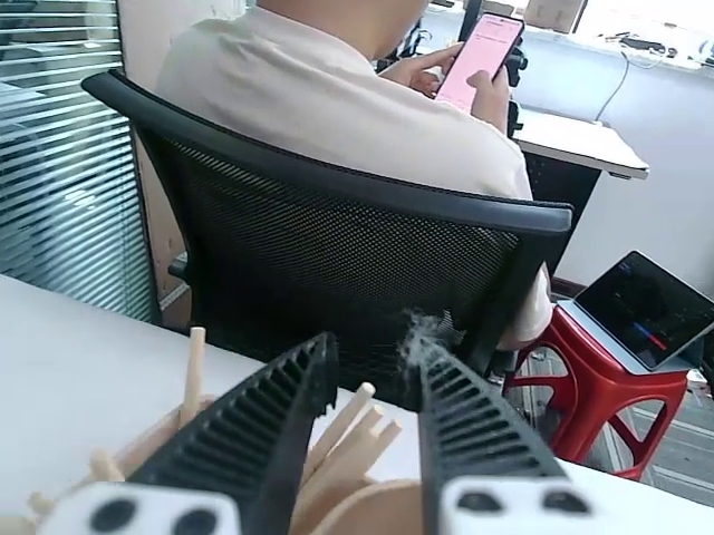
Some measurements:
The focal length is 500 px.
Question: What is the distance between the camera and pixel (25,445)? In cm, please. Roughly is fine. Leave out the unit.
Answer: 32

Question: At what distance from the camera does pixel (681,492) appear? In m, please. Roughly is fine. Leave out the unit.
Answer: 1.45

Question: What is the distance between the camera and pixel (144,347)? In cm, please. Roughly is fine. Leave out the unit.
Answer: 41

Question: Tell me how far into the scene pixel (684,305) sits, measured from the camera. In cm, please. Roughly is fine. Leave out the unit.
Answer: 113

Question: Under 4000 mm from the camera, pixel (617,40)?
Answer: Yes

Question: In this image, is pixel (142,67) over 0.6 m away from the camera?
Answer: Yes

